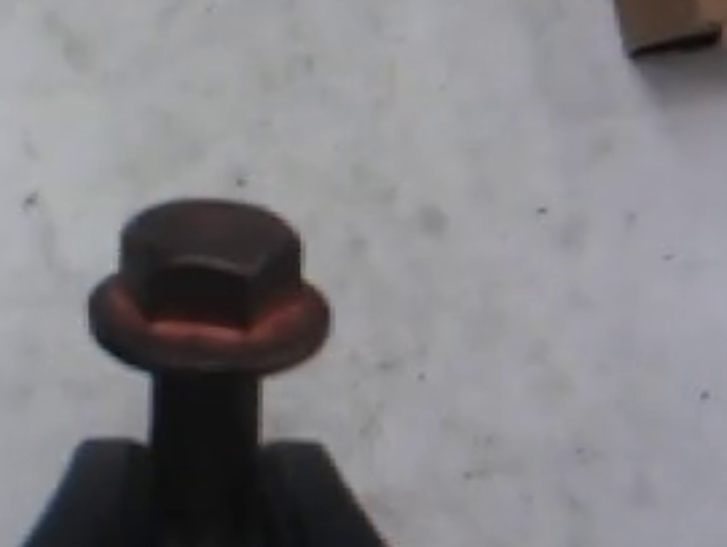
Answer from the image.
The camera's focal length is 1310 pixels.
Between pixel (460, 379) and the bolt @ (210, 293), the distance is 0.258 metres.
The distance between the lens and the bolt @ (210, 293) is 0.102 metres.
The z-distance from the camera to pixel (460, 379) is 0.356 metres.
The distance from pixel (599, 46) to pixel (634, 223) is 0.050 metres.
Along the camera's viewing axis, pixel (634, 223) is 0.373 metres out.
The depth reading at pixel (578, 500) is 0.366 metres.
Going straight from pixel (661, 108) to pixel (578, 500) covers 0.109 metres.
